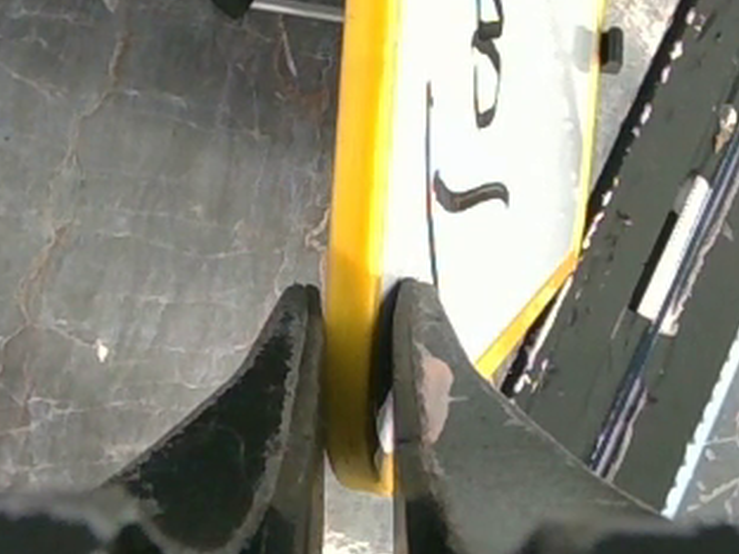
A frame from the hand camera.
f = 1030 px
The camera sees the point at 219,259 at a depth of 0.336 metres.
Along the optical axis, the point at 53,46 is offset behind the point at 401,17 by 0.170 metres.
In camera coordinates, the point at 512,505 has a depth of 0.077 metres.
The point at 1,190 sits 0.293 metres from the camera.
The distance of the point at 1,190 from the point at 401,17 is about 0.203 metres.
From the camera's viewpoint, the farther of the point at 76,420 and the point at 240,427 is the point at 76,420.
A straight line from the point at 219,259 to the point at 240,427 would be 0.244 metres long.
